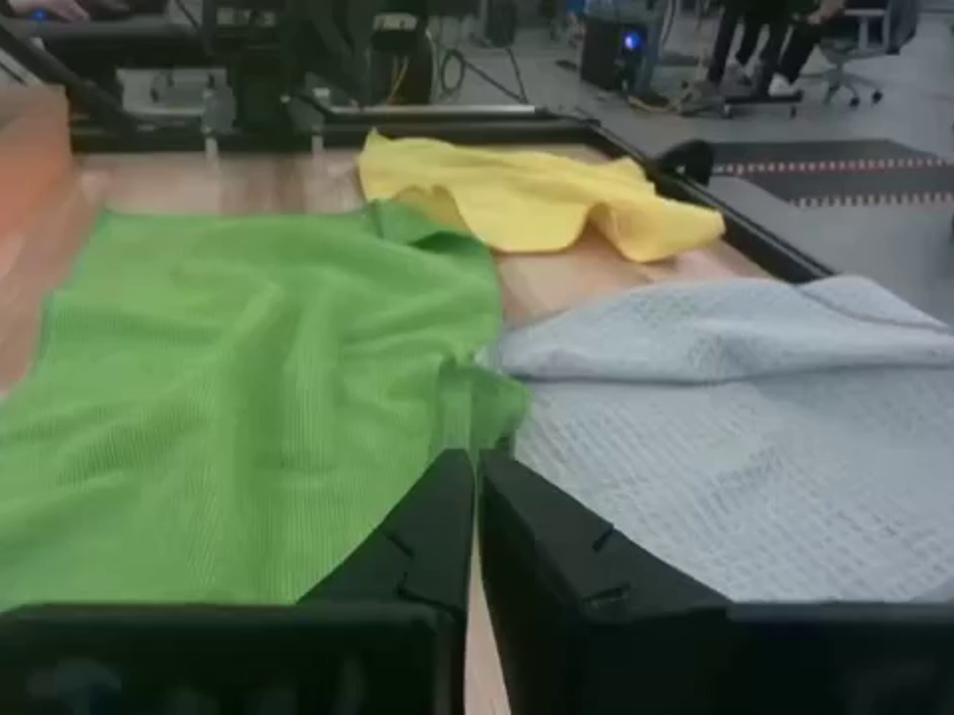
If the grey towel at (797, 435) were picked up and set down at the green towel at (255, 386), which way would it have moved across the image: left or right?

left

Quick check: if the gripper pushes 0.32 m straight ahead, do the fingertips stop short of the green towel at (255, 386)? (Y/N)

N

